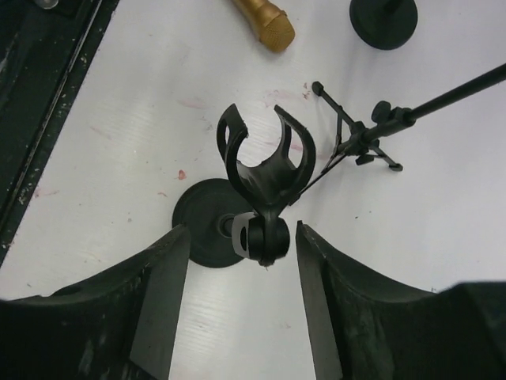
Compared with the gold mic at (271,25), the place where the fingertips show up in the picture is lower.
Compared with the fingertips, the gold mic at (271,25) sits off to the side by 30 millimeters to the right.
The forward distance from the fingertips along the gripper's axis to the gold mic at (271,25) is 344 millimeters.
